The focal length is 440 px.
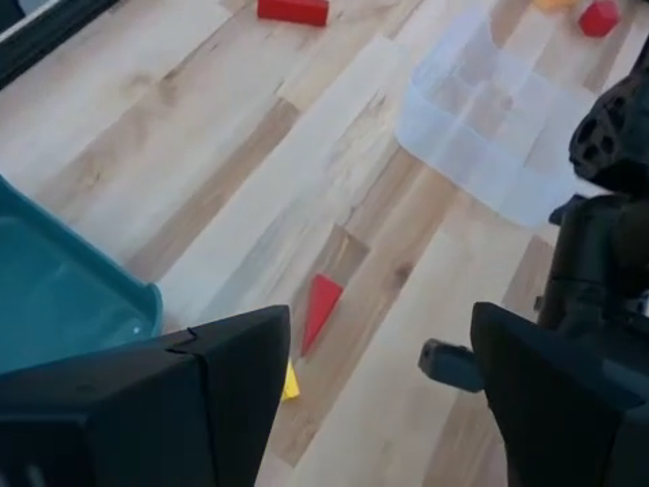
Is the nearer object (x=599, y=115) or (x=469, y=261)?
(x=599, y=115)

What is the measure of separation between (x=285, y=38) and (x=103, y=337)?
34.7 centimetres

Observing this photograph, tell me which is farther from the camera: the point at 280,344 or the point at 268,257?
the point at 268,257

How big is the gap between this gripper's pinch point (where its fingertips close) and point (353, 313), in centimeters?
27.4

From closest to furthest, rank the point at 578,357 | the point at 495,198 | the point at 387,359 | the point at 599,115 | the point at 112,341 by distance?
1. the point at 578,357
2. the point at 599,115
3. the point at 112,341
4. the point at 387,359
5. the point at 495,198

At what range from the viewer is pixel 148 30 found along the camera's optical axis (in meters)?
0.450

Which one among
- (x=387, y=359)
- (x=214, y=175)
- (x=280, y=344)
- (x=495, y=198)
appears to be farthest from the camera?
(x=495, y=198)

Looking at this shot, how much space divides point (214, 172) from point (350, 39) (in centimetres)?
22.5

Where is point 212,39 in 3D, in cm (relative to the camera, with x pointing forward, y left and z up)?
(45.8, 11.5, 21.1)

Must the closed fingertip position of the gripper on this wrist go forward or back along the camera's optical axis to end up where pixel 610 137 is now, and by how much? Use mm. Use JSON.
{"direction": "forward", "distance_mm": 143}

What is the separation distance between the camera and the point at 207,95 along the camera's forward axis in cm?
43.4

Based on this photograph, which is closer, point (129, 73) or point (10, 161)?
point (10, 161)

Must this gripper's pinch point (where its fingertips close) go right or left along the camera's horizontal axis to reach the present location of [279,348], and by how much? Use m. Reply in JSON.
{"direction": "left", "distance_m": 0.024}

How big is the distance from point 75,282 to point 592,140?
38.3 cm

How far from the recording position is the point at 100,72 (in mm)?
424

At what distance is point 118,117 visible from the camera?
16.14 inches

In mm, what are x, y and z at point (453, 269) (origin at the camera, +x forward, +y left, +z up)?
(411, -122, -25)

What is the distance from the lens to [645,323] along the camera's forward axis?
0.234 metres

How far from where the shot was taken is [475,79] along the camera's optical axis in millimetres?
501

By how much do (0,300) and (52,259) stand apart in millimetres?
45

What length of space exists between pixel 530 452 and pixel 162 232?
351 millimetres

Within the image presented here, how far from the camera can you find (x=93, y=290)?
1.144 feet

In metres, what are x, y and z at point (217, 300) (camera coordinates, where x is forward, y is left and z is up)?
(0.365, 0.088, -0.048)

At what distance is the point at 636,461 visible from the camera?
53 millimetres

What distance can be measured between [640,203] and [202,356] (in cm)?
25.1

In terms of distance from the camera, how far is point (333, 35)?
19.21 inches

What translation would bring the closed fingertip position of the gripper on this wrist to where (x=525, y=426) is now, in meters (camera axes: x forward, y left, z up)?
(-0.029, -0.023, -0.014)
